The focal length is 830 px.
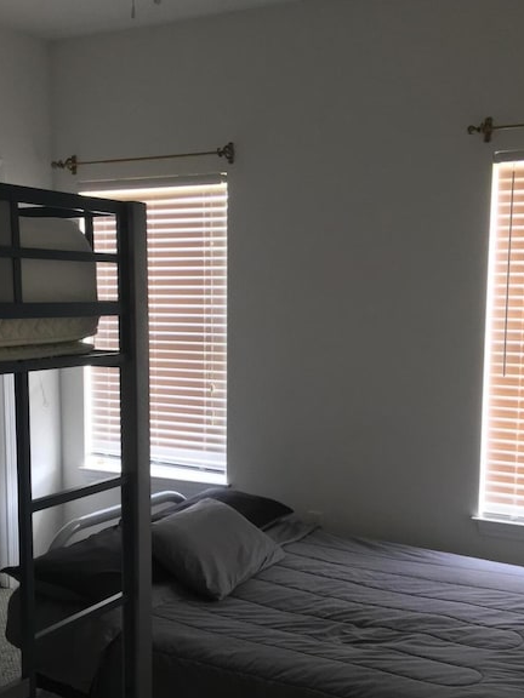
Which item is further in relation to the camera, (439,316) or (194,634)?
(439,316)

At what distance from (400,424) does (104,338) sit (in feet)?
5.90

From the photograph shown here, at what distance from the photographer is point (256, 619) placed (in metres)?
2.72

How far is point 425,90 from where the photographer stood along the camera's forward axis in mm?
3562

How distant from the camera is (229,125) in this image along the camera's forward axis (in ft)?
13.3

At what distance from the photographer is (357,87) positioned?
3711mm

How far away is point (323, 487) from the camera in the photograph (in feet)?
12.7

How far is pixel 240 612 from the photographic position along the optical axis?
2.78 meters

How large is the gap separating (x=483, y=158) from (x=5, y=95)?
242 cm

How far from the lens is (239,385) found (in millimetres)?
4083

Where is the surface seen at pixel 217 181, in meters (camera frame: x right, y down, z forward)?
(-0.21, -0.81, 4.08)

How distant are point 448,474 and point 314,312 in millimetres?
954

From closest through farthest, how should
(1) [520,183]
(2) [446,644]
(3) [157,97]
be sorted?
1. (2) [446,644]
2. (1) [520,183]
3. (3) [157,97]

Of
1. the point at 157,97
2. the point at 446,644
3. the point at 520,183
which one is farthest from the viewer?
the point at 157,97

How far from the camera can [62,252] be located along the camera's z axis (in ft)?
5.57

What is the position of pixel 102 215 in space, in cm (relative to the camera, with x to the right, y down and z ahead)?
(-39, -33, 208)

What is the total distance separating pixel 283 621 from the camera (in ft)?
8.87

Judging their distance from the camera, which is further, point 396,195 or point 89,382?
point 89,382

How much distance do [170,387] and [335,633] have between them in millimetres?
2004

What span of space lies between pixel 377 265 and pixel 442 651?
1.78m

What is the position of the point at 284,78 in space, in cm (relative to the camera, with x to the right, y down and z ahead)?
(10, -124, 388)

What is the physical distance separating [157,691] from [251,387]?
180 cm
